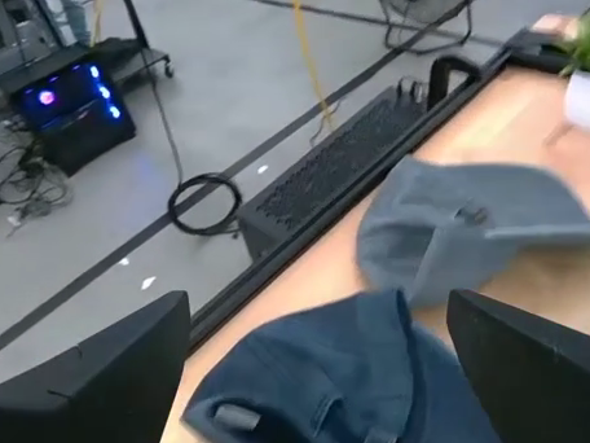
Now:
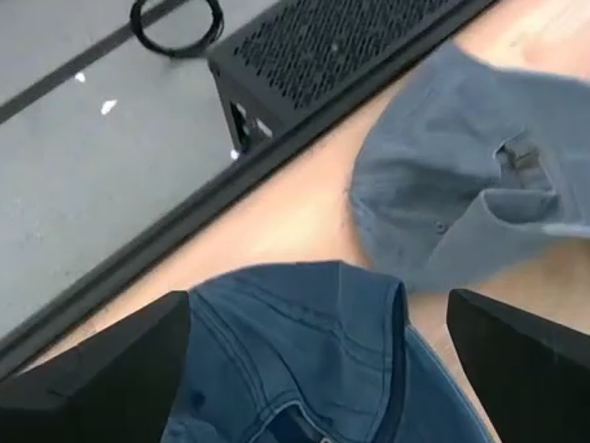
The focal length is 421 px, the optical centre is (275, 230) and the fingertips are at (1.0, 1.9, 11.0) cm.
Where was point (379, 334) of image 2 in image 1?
[393, 331]
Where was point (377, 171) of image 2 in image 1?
[371, 235]
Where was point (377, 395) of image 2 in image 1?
[403, 379]
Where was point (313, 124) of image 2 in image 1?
[321, 219]
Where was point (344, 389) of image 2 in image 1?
[376, 379]
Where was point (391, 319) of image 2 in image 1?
[399, 317]
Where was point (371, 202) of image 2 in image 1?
[373, 257]
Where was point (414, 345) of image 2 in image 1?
[424, 337]
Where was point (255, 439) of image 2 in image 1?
[315, 437]
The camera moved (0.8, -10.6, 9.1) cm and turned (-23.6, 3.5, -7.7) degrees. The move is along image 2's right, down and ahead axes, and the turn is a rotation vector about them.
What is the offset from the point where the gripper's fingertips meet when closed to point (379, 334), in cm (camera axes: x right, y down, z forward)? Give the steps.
Same point in image 1: (393, 331)
Lens distortion: small
Corrected for the turn = (393, 331) rotated by (23.6, -3.5, 7.7) degrees = (361, 168)
Shift in y = 168 − 334 = -166 px
Pixels from centre = 168 − 230 = -62 px
Depth = (focal length × move down − pixels from centre × move ahead) / shift = (421 × (-10.6) − (-62) × 9.1) / (-166) = (-4462.6 − (-564.2)) / (-166) = -3898.4 / (-166) = 23.5 cm
Right of the camera = (x − centre x) × depth / focal length = (379 − 275) × 23.5 / 421 = 5.8 cm
Down from the camera = (y − centre y) × depth / focal length = (334 − 230) × 23.5 / 421 = 5.8 cm
Offset = (right, down, depth) − fingertips = (5.8, 5.8, 23.5) − (1.0, 1.9, 11.0) = (4.8, 3.9, 12.5) cm
Is that point where the fingertips would close? no
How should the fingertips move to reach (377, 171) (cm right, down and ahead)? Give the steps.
Same point in image 1: (371, 235)
Lens distortion: small
Corrected for the turn = (371, 235) rotated by (23.6, -3.5, 7.7) degrees = (361, 66)
Shift in y = 66 − 171 = -105 px
Pixels from centre = 66 − 230 = -164 px
Depth = (focal length × move down − pixels from centre × move ahead) / shift = (421 × (-10.6) − (-164) × 9.1) / (-105) = (-4462.6 − (-1492.4)) / (-105) = -2970.2 / (-105) = 28.3 cm
Right of the camera = (x − centre x) × depth / focal length = (377 − 275) × 28.3 / 421 = 6.9 cm
Down from the camera = (y − centre y) × depth / focal length = (171 − 230) × 28.3 / 421 = -4.0 cm
Offset = (right, down, depth) − fingertips = (6.9, -4.0, 28.3) − (1.0, 1.9, 11.0) = (5.9, -5.9, 17.3) cm
Is that point where the fingertips would close? no
